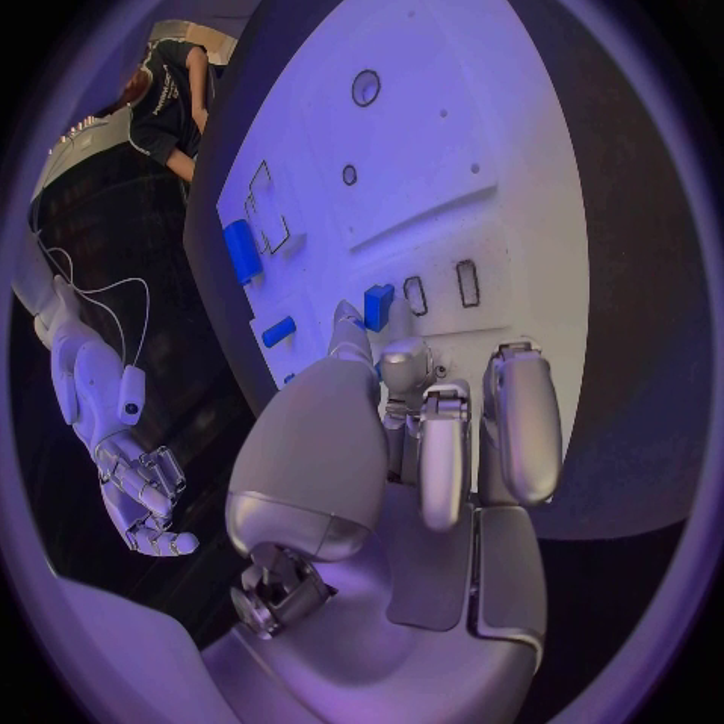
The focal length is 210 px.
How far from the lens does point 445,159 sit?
8.8 centimetres

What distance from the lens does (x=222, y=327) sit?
1.291ft

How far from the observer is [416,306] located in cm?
13.6

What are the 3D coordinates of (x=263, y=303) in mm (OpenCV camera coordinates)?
(-128, -61, 245)

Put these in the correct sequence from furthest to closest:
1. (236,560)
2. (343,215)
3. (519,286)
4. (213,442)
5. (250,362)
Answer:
(213,442)
(236,560)
(250,362)
(343,215)
(519,286)

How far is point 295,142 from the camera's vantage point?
13.3 centimetres

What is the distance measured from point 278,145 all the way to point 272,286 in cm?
12.5

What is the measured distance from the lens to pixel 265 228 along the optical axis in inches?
6.77

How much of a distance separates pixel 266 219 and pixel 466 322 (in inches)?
7.36

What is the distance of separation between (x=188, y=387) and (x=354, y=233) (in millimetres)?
1047

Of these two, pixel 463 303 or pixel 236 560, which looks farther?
pixel 236 560

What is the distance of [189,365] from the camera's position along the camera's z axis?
0.76 m

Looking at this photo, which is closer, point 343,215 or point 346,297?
point 343,215

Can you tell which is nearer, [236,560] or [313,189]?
[313,189]

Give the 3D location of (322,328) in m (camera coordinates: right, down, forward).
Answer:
(-0.040, -0.027, 0.204)

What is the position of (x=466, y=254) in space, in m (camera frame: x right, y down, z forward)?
(0.061, -0.051, 0.106)

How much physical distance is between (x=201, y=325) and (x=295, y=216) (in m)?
0.91

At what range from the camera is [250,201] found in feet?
0.57

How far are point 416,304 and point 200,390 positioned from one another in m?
1.07

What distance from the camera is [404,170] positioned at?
0.10 meters

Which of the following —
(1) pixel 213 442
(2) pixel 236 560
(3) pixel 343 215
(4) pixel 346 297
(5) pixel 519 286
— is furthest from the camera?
(1) pixel 213 442

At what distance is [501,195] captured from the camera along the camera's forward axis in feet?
0.28

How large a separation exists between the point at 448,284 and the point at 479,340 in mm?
39
